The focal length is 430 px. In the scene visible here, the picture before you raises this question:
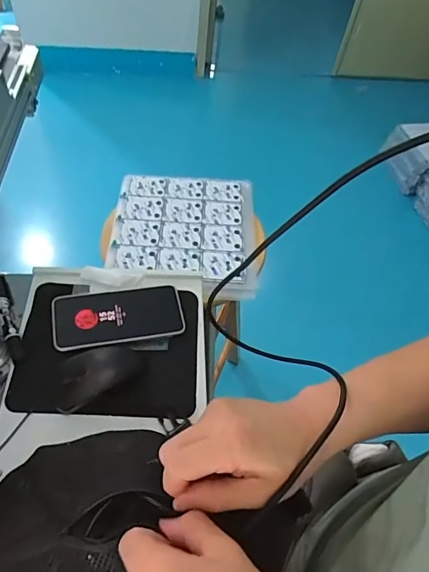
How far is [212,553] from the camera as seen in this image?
294 mm

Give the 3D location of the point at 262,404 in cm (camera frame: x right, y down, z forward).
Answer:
(4.1, 10.2, 37.1)

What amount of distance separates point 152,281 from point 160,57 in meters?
2.094

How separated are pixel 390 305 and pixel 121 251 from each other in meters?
1.424

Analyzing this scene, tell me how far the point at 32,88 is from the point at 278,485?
628 millimetres

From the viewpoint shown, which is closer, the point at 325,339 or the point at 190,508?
the point at 190,508

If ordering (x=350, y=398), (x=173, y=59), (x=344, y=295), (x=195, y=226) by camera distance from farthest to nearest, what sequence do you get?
(x=173, y=59)
(x=344, y=295)
(x=195, y=226)
(x=350, y=398)

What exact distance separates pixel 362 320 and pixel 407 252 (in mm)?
331

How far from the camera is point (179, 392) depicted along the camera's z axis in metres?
0.511

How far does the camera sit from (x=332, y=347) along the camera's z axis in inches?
71.66

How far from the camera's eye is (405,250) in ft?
5.822

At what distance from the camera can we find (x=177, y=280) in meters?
0.603

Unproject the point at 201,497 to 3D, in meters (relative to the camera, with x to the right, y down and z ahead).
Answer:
(-0.010, 0.162, 0.329)

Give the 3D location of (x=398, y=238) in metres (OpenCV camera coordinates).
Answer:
(0.740, -0.192, 1.760)

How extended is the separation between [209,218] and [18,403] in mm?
439

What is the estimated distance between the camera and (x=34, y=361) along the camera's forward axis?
0.495 m

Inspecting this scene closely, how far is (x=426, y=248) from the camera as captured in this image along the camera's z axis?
5.791ft

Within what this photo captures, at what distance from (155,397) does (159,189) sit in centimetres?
43.8

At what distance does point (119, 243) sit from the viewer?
2.360 ft

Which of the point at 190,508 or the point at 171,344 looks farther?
the point at 171,344

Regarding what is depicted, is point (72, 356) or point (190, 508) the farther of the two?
point (72, 356)

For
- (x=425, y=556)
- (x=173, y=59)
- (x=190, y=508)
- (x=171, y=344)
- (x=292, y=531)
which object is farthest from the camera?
(x=173, y=59)

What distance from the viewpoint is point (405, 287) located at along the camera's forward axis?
71.54 inches
